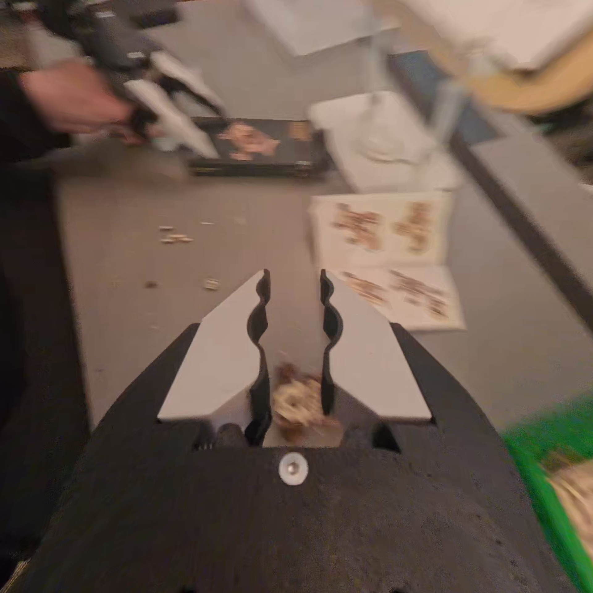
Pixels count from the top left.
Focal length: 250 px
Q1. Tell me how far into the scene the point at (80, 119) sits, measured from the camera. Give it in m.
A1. About 0.299 m.

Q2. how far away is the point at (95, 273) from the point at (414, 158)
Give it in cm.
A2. About 47.4 cm.

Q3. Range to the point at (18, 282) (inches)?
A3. About 11.3 in.

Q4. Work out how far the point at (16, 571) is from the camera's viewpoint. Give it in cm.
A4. About 28.0 cm.

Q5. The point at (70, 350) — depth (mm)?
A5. About 268 mm.

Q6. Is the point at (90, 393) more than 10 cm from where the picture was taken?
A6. Yes.

